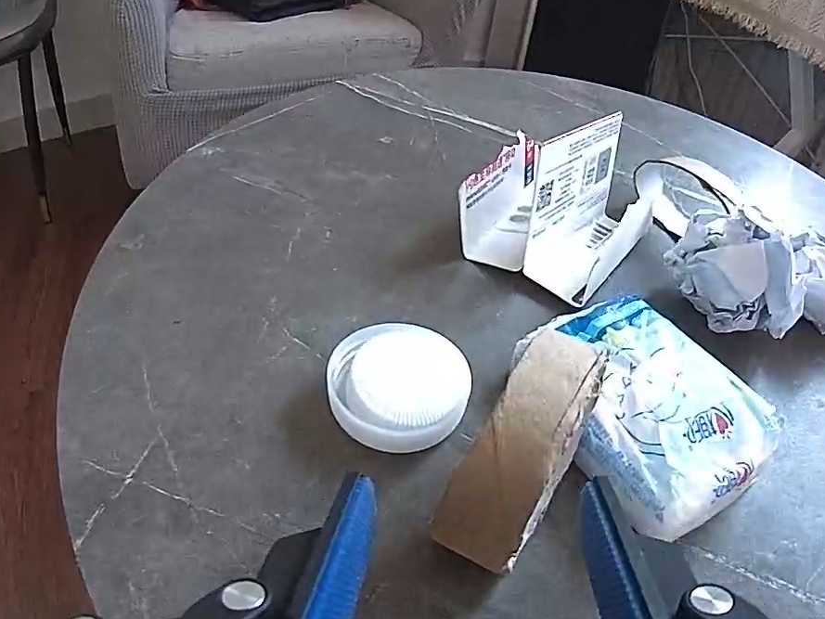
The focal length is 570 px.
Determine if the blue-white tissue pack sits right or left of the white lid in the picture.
Right

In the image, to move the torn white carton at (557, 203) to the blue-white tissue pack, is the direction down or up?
Down

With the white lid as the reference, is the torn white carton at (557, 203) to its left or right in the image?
Right

